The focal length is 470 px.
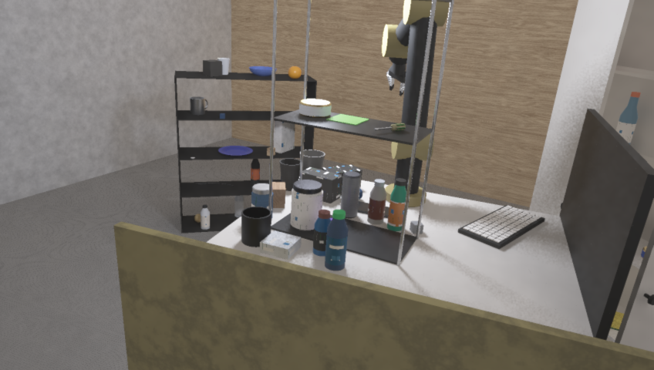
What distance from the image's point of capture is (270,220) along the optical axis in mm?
1218

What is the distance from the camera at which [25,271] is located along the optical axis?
8.142 ft

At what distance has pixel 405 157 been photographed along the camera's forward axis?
1.501 meters

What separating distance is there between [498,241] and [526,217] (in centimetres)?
23.3

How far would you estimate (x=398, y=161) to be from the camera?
1.532 metres

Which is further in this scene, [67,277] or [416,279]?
[67,277]

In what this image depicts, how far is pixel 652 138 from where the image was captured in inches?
71.09

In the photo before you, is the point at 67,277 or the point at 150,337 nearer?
the point at 150,337

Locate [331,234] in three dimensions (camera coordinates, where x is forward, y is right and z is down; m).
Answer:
(1.102, 0.010, 0.116)

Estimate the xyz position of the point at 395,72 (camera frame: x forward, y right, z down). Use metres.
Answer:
(1.715, 0.247, -0.406)

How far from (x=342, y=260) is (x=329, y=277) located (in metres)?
0.345

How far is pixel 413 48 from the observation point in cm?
143.5

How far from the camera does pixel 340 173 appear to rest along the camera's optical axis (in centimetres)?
158.4

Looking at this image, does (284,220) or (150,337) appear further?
(284,220)

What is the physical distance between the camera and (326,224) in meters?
1.166

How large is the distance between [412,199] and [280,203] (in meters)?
0.421

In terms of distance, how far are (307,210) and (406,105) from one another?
47.9cm
